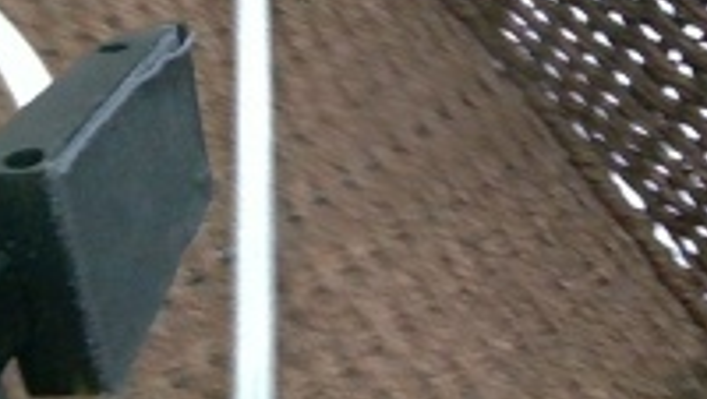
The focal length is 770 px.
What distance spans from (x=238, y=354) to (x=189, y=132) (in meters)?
0.14

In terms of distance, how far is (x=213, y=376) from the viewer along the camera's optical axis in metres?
0.23

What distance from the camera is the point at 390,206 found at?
259 millimetres

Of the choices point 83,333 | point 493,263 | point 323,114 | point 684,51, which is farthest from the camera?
point 323,114

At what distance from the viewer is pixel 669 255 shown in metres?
0.25

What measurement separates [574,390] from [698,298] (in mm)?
54

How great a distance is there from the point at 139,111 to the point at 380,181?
0.17 metres

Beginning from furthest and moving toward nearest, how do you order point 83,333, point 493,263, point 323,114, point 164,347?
point 323,114 → point 493,263 → point 164,347 → point 83,333

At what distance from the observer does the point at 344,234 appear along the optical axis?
253 millimetres

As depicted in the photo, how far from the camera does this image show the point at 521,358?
0.24 meters

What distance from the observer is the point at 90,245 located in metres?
0.08

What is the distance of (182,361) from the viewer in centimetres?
23.0

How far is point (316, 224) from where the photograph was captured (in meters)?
0.25

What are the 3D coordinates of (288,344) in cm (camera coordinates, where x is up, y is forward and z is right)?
(-4.3, 23.6, -1.9)

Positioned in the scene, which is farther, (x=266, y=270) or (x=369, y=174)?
(x=369, y=174)

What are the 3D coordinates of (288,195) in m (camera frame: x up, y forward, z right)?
(0.001, 0.258, -0.021)

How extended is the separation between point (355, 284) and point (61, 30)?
0.462ft

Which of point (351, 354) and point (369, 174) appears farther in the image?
point (369, 174)

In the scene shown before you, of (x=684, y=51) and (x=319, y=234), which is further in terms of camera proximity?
(x=319, y=234)

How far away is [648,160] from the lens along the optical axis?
24.1cm

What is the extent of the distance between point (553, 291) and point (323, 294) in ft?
0.24

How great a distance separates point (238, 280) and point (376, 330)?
0.04 metres

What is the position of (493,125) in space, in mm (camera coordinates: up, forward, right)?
(27, 275, 51)
